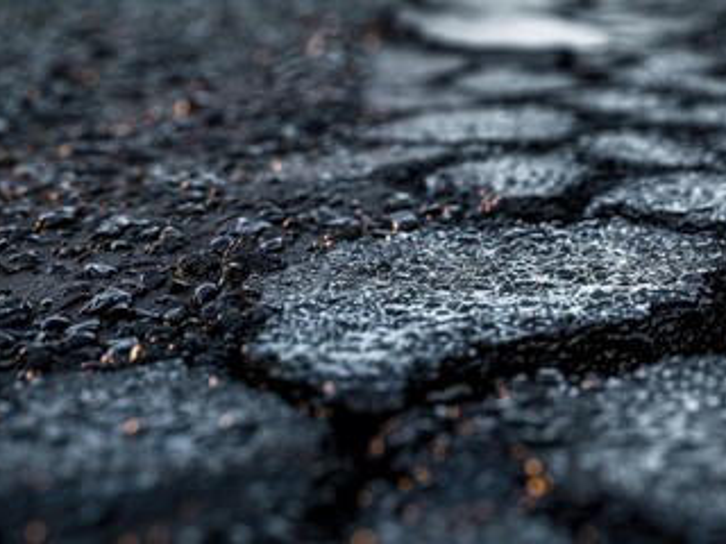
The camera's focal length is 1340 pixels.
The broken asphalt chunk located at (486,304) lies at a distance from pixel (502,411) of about 0.059 meters.
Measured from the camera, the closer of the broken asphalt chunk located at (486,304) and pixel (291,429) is pixel (291,429).
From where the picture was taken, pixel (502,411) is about 0.359 meters away.
